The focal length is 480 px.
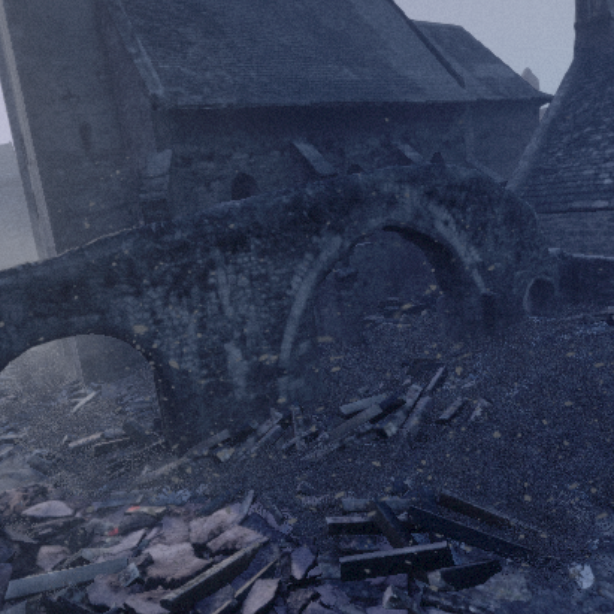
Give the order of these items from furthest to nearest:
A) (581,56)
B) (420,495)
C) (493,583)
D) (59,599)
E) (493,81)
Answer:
(493,81) → (581,56) → (420,495) → (493,583) → (59,599)

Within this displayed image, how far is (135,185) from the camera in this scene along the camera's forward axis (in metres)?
13.2

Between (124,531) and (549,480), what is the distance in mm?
6173

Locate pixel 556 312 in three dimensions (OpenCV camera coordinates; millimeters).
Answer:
(6976, 100, 14420)

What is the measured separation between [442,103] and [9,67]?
1424 cm

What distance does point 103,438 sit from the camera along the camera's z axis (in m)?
9.20

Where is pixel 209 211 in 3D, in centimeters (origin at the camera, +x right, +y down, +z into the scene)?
(-182, -178, 858)

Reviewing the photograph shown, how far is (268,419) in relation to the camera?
30.7 ft

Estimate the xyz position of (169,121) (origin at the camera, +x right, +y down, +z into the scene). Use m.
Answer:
(-3.51, -4.73, 11.54)

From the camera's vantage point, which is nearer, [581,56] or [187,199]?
[187,199]

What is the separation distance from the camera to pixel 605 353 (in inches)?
446

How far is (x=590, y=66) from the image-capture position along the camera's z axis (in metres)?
19.5

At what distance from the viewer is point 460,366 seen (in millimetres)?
11610

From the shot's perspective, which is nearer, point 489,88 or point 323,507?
point 323,507

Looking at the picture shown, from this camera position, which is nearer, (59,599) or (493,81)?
(59,599)

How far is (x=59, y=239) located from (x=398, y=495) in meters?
10.5

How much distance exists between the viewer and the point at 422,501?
666cm

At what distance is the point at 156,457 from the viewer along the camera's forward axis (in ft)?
27.7

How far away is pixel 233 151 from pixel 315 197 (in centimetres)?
449

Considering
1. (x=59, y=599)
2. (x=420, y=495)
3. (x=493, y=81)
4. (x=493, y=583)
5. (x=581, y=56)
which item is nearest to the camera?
(x=59, y=599)

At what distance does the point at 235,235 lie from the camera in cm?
854

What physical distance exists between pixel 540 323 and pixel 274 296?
8178mm

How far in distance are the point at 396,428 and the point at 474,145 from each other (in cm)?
1465
